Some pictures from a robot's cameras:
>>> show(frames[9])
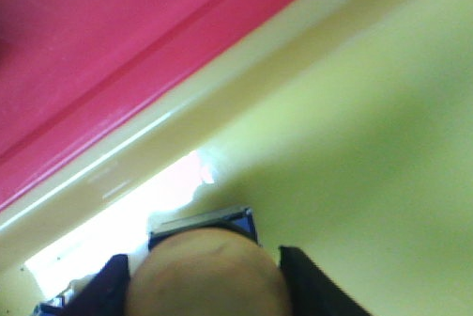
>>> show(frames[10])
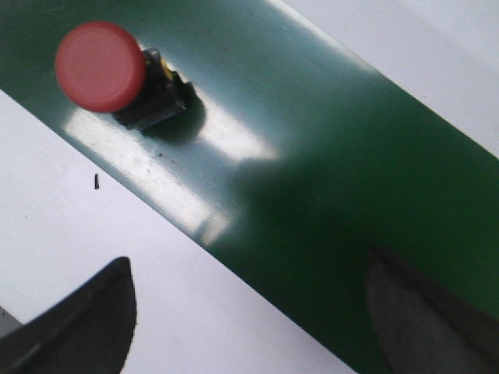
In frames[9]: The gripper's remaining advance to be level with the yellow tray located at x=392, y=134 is 2.9in.
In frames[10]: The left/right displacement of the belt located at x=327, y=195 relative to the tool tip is 1.8in to the right.
